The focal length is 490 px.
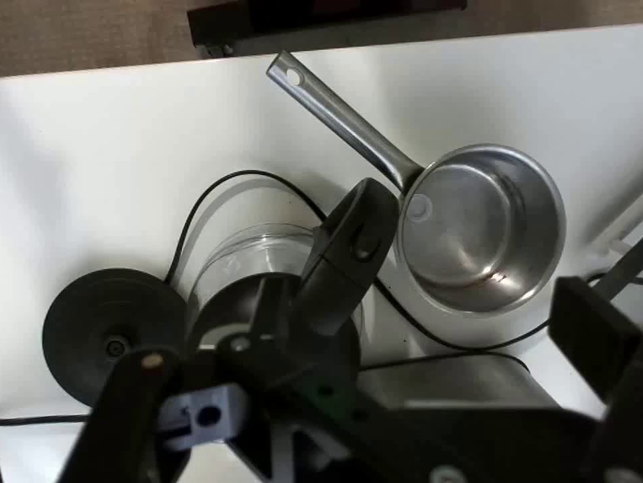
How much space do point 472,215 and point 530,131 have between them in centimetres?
10.5

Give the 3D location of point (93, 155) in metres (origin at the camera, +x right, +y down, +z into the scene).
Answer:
(-0.217, -0.082, 0.469)

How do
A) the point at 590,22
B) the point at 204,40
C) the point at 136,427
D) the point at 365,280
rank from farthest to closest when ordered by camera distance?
the point at 590,22 → the point at 204,40 → the point at 365,280 → the point at 136,427

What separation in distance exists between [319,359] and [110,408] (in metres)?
0.212

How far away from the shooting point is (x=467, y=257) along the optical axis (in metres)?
0.513

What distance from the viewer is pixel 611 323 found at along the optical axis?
12.8cm

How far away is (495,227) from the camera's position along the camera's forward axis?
510 millimetres

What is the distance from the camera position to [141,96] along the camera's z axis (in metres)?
0.465

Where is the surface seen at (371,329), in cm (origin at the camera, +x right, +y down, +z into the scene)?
(5.2, 9.3, 51.6)

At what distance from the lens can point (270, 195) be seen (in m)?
0.489

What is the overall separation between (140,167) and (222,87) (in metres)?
0.110

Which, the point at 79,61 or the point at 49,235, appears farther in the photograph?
the point at 79,61

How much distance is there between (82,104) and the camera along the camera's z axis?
1.516ft

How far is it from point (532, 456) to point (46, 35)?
132.7cm

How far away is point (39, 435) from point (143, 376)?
0.502 meters

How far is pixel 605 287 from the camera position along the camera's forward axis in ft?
1.582

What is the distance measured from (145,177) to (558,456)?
0.456 metres

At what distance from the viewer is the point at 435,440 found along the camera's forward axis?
0.254 ft

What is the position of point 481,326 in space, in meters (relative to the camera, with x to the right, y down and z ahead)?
(0.170, 0.090, 0.520)

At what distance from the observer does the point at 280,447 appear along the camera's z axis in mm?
96

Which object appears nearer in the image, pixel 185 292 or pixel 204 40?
pixel 185 292

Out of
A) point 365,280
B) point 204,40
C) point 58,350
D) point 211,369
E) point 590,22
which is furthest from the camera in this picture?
point 590,22
